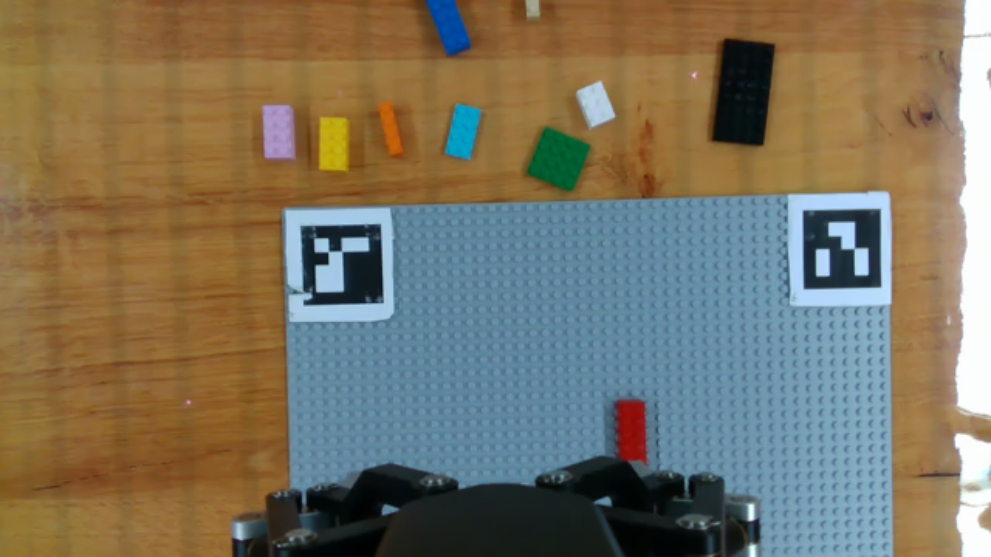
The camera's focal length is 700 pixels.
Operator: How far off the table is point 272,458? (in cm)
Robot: It's 0.0cm up.
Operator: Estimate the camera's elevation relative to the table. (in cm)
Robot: It's 43.6cm up.
